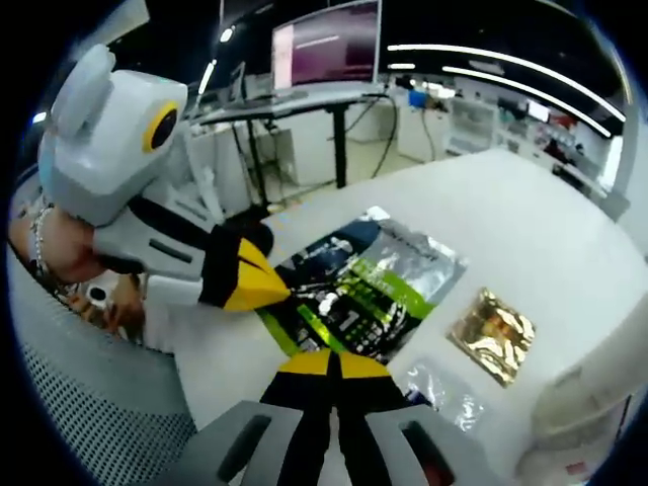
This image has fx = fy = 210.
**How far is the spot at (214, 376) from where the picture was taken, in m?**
0.108 metres.

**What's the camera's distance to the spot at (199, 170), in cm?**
80.2 centimetres.

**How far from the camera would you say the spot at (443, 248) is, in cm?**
19.0 centimetres.

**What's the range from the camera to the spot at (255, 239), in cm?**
18.8 centimetres.

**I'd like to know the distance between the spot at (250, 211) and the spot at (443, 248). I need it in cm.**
154.1 centimetres.

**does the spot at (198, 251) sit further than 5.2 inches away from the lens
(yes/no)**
No.

